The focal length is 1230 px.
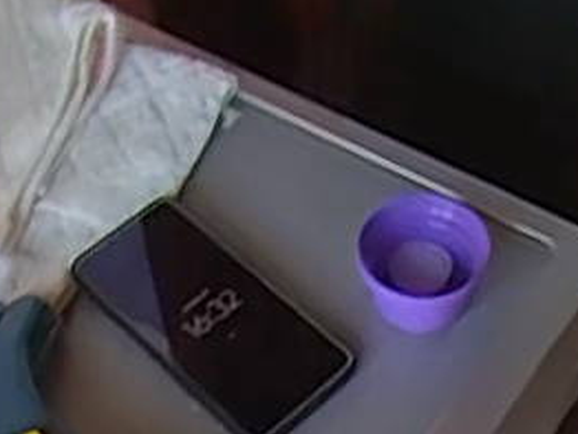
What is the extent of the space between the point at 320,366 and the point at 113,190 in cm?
17.3

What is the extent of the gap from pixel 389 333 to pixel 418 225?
0.064 metres

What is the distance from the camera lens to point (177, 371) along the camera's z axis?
2.164 ft

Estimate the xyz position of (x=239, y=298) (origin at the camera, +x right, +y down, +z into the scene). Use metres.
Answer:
(-0.028, 0.046, 0.693)

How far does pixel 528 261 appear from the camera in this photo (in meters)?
0.708

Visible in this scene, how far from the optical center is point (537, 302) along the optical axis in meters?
0.718

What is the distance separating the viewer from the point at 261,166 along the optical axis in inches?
31.28

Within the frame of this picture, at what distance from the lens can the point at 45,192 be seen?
0.729 meters

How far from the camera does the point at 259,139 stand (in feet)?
2.602

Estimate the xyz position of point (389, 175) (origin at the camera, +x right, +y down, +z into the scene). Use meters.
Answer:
(0.062, -0.026, 0.765)

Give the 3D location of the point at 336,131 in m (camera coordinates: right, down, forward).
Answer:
(0.030, -0.054, 0.780)

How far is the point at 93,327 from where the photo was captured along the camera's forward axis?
0.695 metres

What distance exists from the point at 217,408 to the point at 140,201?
0.484 ft

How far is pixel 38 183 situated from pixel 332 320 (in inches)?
7.64

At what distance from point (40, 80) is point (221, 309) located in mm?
194

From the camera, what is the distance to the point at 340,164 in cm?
78.0

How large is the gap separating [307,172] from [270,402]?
0.601 feet

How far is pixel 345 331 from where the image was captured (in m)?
0.686
